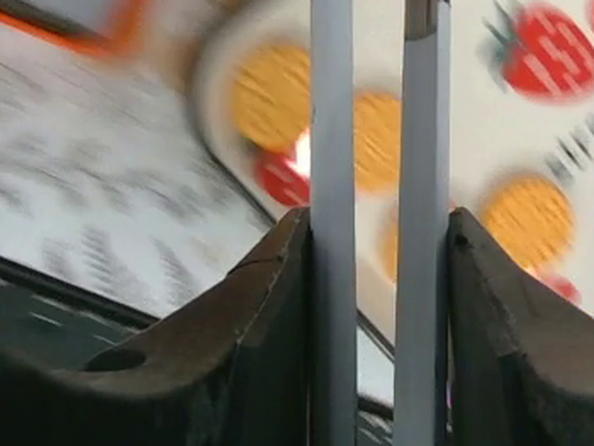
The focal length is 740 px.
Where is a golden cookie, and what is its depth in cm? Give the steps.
Position in the image: (265, 94)
Opposite edges: (270, 44), (270, 150)
Apparent span = 150 − 44 = 106 px
Real span ≈ 4.8 cm
Depth = focal length × real span ÷ apparent span = 740 × 4.8 ÷ 106 = 33.5 cm
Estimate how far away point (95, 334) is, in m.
0.340
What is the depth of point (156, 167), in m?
0.343
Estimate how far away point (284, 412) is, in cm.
9.1
